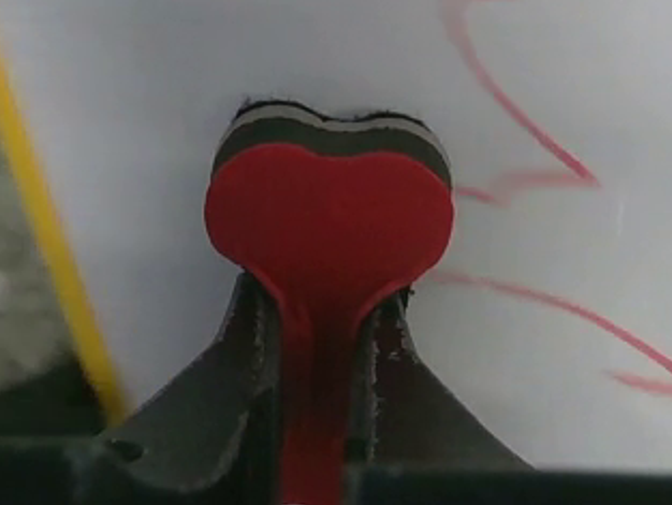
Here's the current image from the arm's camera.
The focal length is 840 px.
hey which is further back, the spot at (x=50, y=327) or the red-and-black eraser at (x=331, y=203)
spot at (x=50, y=327)
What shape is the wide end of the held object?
rounded, two-lobed, like a heart
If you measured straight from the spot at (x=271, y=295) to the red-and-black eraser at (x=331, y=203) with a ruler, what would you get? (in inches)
0.6
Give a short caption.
Gripper holding an eraser against a marked whiteboard
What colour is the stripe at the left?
yellow
